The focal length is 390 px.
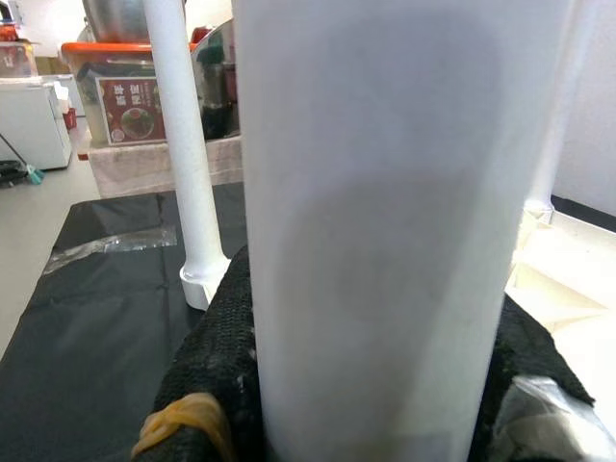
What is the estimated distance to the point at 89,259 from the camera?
53.4 centimetres

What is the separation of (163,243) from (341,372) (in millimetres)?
558

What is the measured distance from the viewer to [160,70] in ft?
1.038

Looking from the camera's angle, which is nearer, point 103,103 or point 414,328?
point 414,328

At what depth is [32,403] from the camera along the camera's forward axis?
32.2 centimetres

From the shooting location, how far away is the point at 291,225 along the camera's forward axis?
0.061 metres

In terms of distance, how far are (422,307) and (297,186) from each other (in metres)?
0.027

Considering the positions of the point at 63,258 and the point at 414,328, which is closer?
the point at 414,328

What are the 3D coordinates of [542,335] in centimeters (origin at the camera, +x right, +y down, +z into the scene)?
(4.2, 2.0, 7.0)

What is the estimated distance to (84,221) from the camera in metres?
0.659

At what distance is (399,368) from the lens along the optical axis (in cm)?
6.2

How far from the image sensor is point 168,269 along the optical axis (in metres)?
0.507

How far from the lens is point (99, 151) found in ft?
3.828

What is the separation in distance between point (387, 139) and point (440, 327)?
0.032 metres

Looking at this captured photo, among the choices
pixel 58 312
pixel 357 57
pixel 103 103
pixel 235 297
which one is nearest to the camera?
pixel 357 57

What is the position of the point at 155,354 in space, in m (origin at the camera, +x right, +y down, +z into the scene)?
(-0.152, 0.125, 0.371)

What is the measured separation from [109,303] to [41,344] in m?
0.075

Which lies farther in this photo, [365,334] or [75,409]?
[75,409]

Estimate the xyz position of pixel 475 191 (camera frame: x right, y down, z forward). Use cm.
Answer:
(2.3, -0.5, 5.5)

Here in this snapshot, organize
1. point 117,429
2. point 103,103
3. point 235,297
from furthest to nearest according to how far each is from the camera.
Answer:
point 103,103
point 117,429
point 235,297

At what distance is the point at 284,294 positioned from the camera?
0.211 feet
